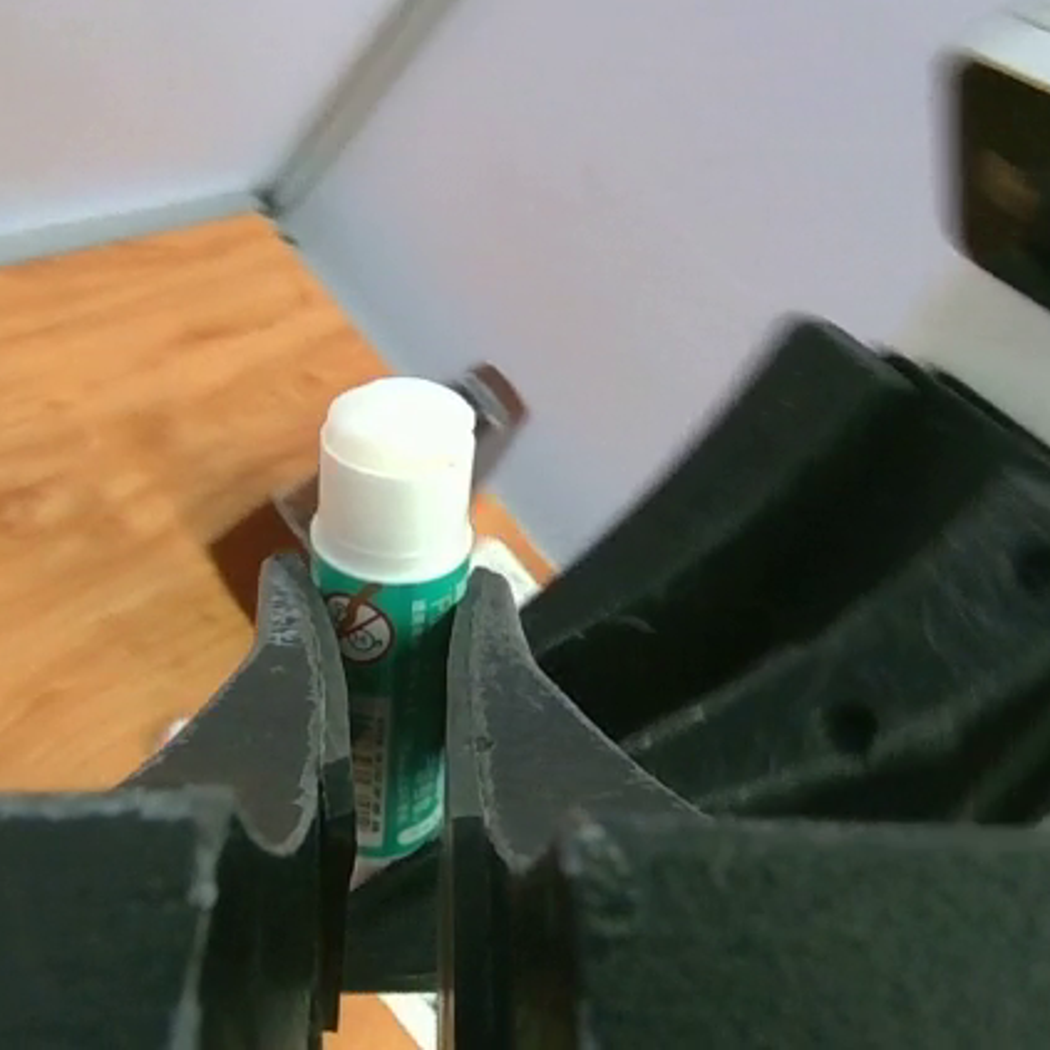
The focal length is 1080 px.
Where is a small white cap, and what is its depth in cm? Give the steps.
Location: (400, 423)
Edges: (392, 378), (392, 582)
Span in pixels = 582 - 378 = 204 px
True span: about 2.4 cm
Depth = focal length * true span / span in pixels = 1080 * 2.4 / 204 = 12.7 cm
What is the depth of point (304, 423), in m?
0.78
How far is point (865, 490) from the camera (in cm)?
17.4
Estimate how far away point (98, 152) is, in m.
0.72
